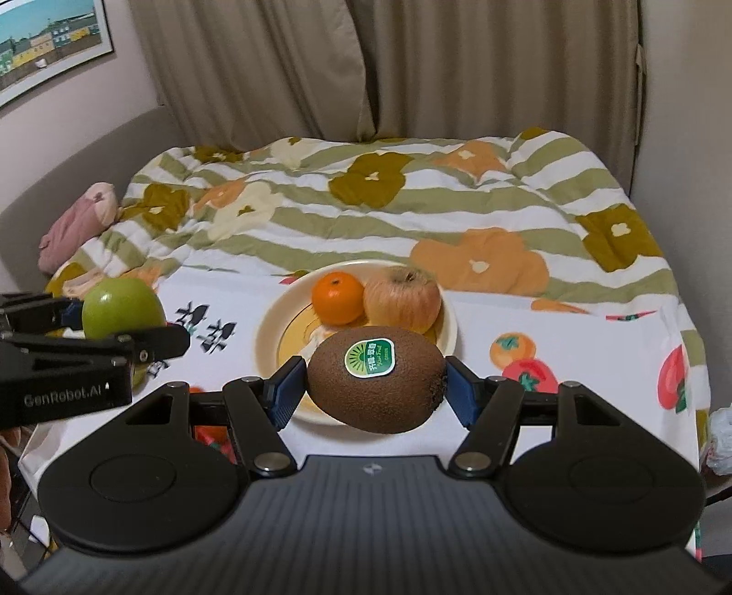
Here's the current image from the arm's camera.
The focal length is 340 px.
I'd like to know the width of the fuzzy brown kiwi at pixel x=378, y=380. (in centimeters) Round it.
5
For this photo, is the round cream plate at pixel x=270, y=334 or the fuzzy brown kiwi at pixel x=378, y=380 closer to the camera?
fuzzy brown kiwi
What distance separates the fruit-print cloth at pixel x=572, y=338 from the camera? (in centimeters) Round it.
30
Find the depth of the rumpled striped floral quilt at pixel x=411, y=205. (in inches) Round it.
33
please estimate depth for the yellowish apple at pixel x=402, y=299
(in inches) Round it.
12
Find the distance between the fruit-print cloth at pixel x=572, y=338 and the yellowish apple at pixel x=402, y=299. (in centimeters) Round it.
18
